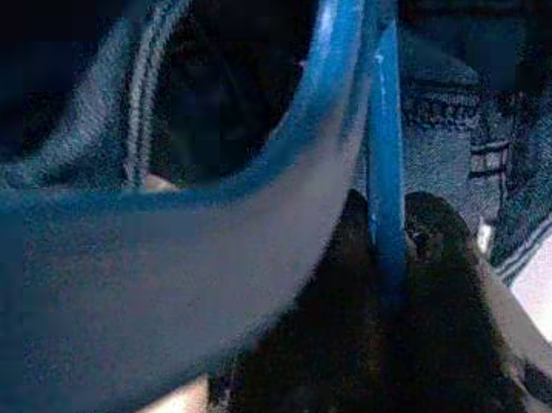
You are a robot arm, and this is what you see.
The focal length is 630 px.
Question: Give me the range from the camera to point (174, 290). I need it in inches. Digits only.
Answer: 2.5

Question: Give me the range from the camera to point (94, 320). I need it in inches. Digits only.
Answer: 2.2

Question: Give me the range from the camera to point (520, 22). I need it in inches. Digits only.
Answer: 6.2

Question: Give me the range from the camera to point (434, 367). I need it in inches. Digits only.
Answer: 2.4

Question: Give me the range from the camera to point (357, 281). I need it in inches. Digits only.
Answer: 2.7

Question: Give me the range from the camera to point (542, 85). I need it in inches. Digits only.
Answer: 6.3

